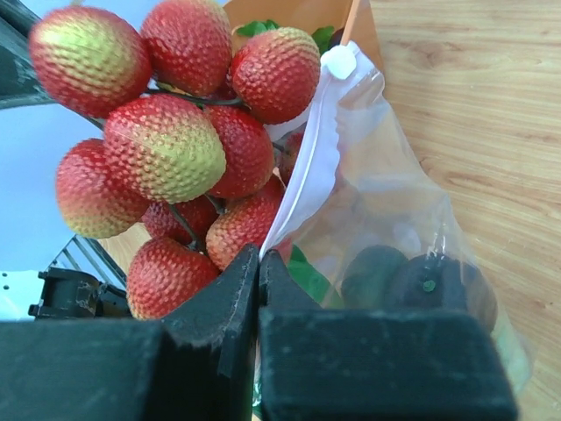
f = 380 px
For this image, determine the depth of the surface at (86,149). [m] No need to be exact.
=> It's roughly 0.14 m from the lens.
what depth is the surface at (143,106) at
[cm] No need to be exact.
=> Around 12 cm.
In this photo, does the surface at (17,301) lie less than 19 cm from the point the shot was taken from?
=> no
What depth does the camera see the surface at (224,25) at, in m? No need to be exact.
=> Approximately 0.14 m.
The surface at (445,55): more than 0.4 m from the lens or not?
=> yes
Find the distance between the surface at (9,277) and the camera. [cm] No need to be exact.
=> I'd estimate 44 cm.
